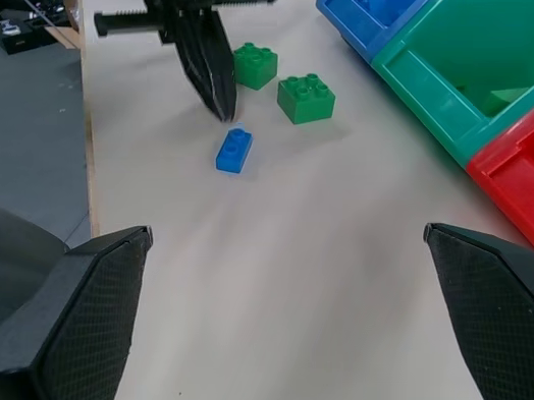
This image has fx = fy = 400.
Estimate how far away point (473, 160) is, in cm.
22.1
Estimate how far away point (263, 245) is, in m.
0.212
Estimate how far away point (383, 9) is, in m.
0.370
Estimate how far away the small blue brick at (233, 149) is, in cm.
26.4
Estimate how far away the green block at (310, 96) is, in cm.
29.1
